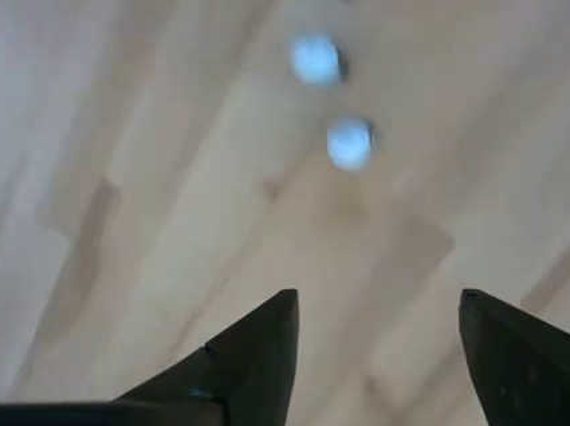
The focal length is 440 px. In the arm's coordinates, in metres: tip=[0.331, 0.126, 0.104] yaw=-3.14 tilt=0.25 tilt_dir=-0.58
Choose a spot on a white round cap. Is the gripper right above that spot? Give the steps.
White round cap: at (350, 161)
Going straight down, the gripper lands at: (417, 231)
Offset right in the picture: about -0.024 m
Offset up in the picture: about 0.035 m
Picture right, in the arm's axes = (cos(yaw), sin(yaw)) = (cos(-3.14), sin(-3.14)) = (-1.000, -0.002)
Picture up, in the arm's axes = (-sin(yaw), cos(yaw)) = (0.002, -1.000)
Move = offset right * picture right + offset up * picture up = -0.024 * (-1.000, -0.002) + 0.035 * (0.002, -1.000) = (0.024, -0.035) m
Goal = tip + move = (0.331, 0.126) + (0.024, -0.035) = (0.355, 0.091) m
Distance to move = sqrt(0.024^2 + (-0.035)^2) = 0.042 m
Lined up (within 0.02 m)? 0.042 >= 0.02, so no
